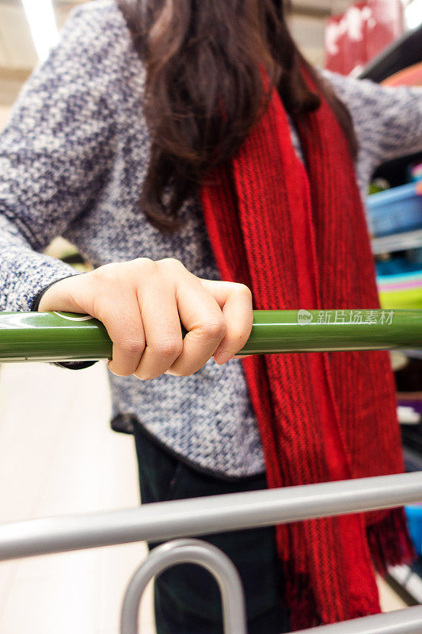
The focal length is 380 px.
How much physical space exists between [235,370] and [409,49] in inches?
53.2

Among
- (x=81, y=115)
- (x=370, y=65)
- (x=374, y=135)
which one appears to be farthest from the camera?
(x=370, y=65)

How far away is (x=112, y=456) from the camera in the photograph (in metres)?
2.09

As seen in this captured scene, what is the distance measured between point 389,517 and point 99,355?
67 cm

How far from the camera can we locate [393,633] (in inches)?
13.5

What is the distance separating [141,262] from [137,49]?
0.40 meters

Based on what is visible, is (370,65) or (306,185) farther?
(370,65)

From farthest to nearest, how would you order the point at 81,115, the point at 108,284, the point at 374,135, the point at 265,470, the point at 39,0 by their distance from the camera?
the point at 39,0
the point at 374,135
the point at 265,470
the point at 81,115
the point at 108,284

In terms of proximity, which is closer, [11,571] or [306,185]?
[306,185]

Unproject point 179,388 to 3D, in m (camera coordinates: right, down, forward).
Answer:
(-0.04, 0.10, 0.53)

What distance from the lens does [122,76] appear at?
1.65 ft

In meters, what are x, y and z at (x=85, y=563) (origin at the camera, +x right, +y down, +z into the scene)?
(-0.47, 0.92, 1.42)

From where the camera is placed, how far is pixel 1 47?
4180mm

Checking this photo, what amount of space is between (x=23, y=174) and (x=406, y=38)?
1343mm

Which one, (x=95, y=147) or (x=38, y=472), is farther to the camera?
(x=38, y=472)

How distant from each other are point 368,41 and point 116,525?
6.13 ft

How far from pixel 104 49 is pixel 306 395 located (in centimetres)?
53

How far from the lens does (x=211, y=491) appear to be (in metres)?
0.54

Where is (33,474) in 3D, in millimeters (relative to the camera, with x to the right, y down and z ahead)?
(-912, 808, 1956)

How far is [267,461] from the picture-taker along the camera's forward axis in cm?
54

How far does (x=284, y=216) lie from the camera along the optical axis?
553mm

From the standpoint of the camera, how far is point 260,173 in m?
0.53

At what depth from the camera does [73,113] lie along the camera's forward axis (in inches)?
18.4
